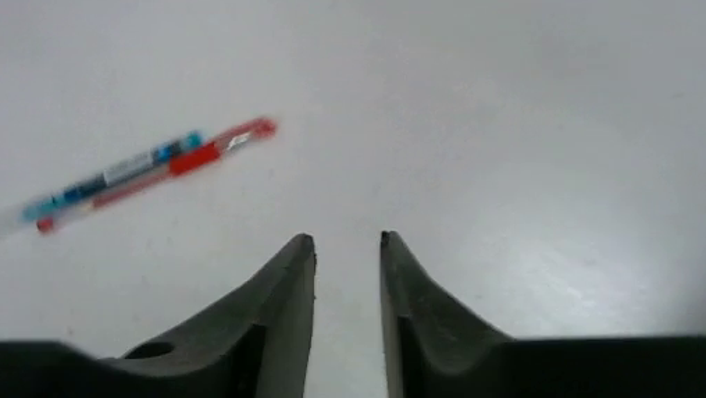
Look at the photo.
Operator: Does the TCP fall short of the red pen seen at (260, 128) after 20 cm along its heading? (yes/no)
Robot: no
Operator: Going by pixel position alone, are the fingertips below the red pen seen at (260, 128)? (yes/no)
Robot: yes
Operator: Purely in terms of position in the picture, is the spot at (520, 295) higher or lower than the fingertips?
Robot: lower
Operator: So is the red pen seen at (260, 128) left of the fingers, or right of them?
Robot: left
